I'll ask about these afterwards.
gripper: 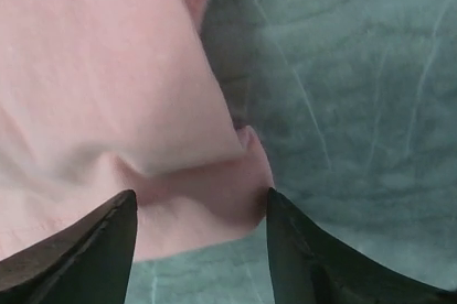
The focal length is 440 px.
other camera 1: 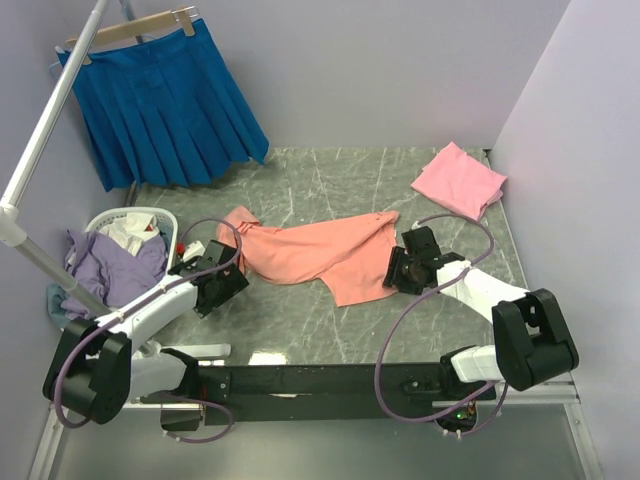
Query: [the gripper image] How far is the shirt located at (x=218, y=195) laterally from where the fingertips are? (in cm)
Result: 0.6 centimeters right
